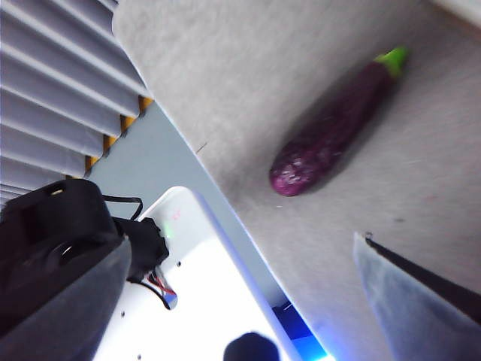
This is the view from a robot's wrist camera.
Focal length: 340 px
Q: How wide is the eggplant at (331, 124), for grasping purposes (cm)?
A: Approximately 3.7 cm.
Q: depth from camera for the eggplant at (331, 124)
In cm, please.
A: Approximately 29.1 cm.
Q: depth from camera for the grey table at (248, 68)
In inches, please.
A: Approximately 15.2 in.
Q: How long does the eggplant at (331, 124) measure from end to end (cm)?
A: Approximately 16.3 cm.
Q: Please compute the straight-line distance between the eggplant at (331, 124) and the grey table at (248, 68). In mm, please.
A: Approximately 142 mm.
